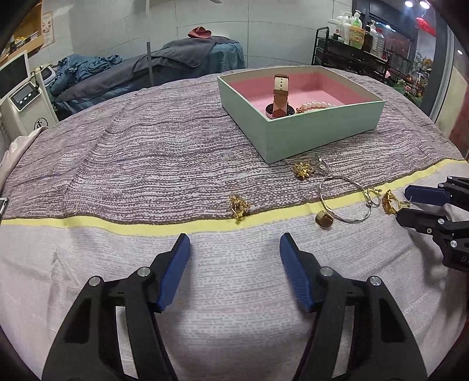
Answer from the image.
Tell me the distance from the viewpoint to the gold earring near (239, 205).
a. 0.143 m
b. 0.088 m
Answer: a.
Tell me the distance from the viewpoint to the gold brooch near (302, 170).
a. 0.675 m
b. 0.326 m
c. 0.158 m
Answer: c.
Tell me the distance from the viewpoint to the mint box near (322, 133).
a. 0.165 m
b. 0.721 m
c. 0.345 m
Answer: a.
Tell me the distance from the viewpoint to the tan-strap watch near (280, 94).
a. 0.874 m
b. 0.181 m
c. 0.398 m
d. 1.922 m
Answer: b.
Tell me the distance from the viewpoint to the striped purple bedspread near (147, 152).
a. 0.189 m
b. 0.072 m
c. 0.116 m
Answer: a.
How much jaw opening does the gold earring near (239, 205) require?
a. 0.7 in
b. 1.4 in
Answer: a.
